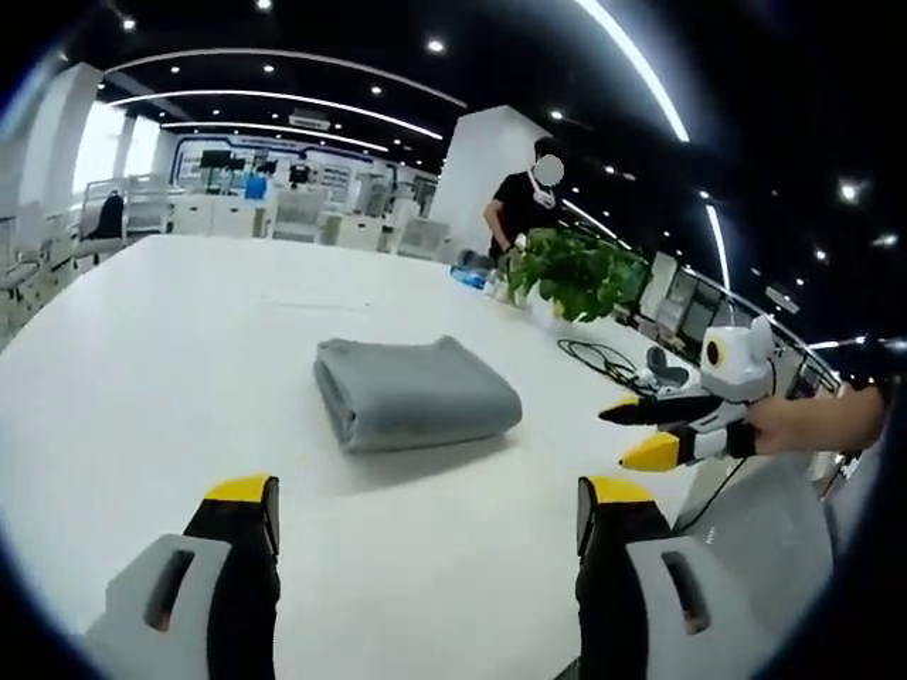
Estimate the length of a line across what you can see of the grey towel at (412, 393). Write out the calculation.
True size ≈ 19.4 cm
Endpoints: (324, 395), (514, 391)
Size in the image = √((514 - 324)² + (395 - 391)²) = 190 px
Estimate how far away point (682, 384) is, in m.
0.63
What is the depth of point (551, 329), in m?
0.84
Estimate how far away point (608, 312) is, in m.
0.71
